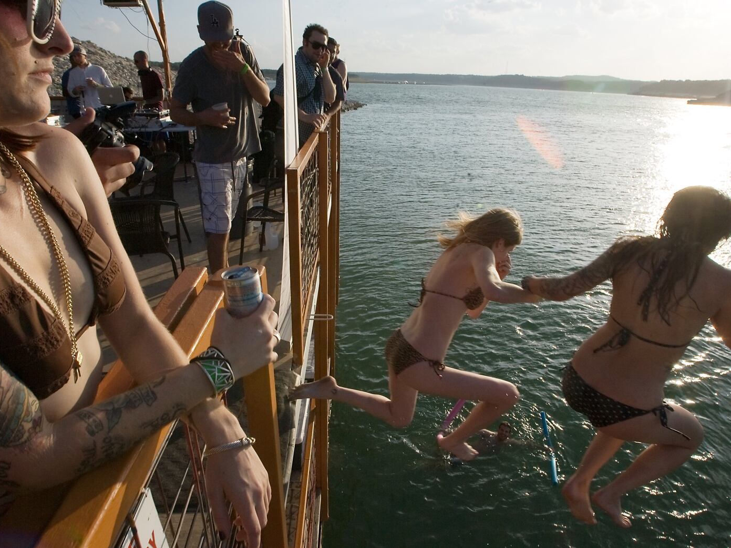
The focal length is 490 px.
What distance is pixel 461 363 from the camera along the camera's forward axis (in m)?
6.57

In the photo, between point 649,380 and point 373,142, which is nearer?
point 649,380

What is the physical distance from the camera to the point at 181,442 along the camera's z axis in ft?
9.95

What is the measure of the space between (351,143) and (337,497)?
2162 centimetres

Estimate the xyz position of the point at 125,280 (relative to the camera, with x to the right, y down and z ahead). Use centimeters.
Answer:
(-67, 2, 139)

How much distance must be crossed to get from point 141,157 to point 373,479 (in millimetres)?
3908

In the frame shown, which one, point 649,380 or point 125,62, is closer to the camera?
point 649,380

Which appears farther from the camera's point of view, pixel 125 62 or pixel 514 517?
pixel 125 62

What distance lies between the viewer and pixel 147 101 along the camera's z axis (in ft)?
35.6

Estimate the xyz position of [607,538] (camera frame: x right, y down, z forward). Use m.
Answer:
(2.16, 2.35, 4.32)

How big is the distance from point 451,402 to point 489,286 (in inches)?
116

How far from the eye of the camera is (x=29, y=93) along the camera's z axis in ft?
3.48

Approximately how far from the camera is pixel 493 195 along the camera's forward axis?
14.9m

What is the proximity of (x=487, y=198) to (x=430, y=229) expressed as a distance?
3.93 m

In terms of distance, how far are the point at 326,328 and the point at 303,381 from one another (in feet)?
1.46

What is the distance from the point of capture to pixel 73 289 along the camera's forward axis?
1.20 m

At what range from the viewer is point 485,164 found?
2026cm

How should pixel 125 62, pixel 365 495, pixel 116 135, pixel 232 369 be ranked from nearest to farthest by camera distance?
pixel 232 369, pixel 116 135, pixel 365 495, pixel 125 62

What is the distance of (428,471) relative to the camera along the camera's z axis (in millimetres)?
4982

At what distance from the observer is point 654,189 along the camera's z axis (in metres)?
16.3

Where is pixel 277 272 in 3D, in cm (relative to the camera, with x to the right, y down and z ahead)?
(-89, -1, 497)

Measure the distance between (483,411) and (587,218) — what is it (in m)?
10.5

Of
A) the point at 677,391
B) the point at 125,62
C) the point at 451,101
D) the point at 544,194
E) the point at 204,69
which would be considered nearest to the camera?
the point at 204,69
